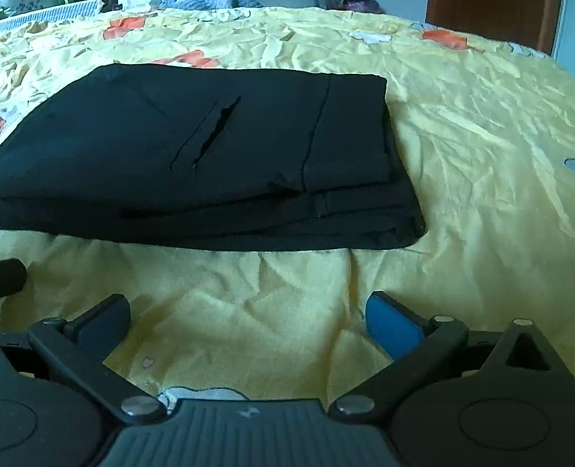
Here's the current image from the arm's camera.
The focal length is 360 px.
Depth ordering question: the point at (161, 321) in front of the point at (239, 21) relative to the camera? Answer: Yes.
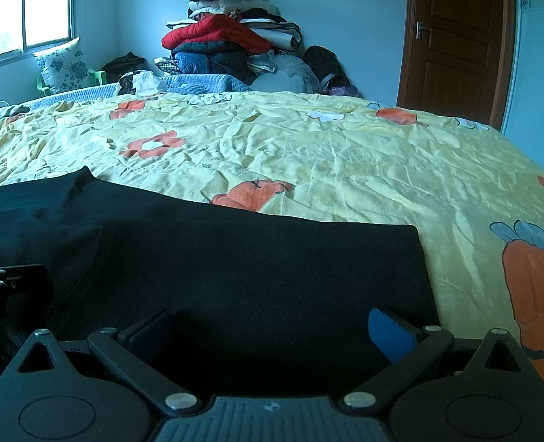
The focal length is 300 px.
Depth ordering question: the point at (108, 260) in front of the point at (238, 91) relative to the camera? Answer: Yes.
